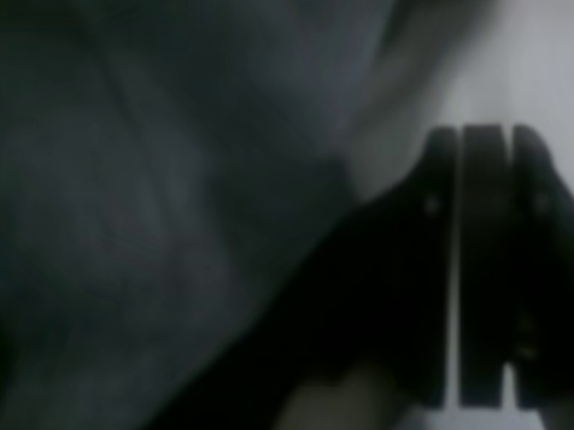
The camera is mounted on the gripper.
Point to a grey cloth, then give the depth in m. [34, 130], 0.146 m
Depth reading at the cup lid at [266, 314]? Not in view.
